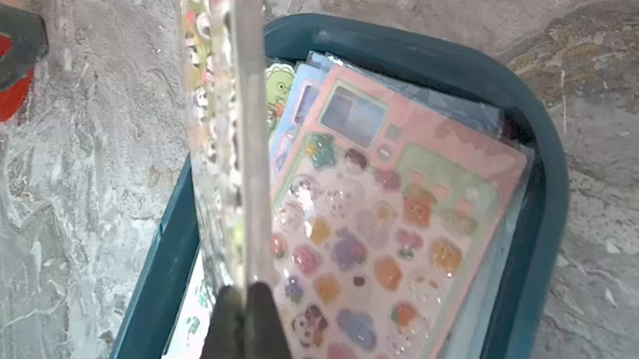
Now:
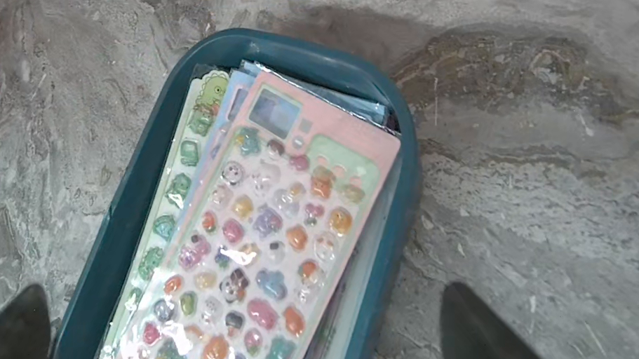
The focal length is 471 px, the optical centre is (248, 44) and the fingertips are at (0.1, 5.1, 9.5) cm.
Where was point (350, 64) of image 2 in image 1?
[452, 57]
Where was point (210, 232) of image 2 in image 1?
[279, 258]
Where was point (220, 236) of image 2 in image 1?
[290, 264]
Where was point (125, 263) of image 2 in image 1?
[179, 287]
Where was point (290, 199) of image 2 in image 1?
[377, 224]
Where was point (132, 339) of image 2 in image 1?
out of view
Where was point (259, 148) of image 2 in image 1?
[335, 160]
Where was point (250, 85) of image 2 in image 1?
[321, 81]
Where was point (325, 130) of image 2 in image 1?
[420, 139]
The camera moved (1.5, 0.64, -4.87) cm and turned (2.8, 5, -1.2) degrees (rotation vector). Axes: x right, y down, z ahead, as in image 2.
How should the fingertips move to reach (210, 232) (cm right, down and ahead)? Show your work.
Match in image 1: (279, 258)
Lens distortion: small
Corrected for the turn = (279, 258) rotated by (-2.8, -5, 1.2) degrees = (233, 286)
Shift in y = 286 - 232 = 54 px
Pixels from centre = 286 - 44 = 242 px
Depth = (focal length × move down - pixels from centre × move ahead) / shift = (471 × 0.64 - 242 × (-4.87)) / 54 = (301.44 - (-1178.54)) / 54 = 1479.98 / 54 = 27.4 cm
Right of the camera ≈ -2.2 cm
Down from the camera ≈ 10.2 cm
Offset = (right, down, depth) - fingertips = (-2.2, 10.2, 27.4) - (0.1, 5.1, 9.5) = (-2.3, 5.1, 17.9) cm
Would the fingertips close on that exact spot? no
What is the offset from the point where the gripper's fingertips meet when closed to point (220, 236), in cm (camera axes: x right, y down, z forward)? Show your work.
Match in image 1: (290, 264)
Lens distortion: small
Corrected for the turn = (290, 264) rotated by (-2.8, -5, 1.2) degrees = (244, 292)
Shift in y = 292 - 236 = 56 px
Pixels from centre = 292 - 44 = 248 px
Depth = (focal length × move down - pixels from centre × move ahead) / shift = (471 × 0.64 - 248 × (-4.87)) / 56 = (301.44 - (-1207.76)) / 56 = 1509.2 / 56 = 26.9 cm
Right of the camera ≈ -1.6 cm
Down from the camera ≈ 10.3 cm
Offset = (right, down, depth) - fingertips = (-1.6, 10.3, 26.9) - (0.1, 5.1, 9.5) = (-1.7, 5.2, 17.4) cm
Would the fingertips close on that exact spot? no
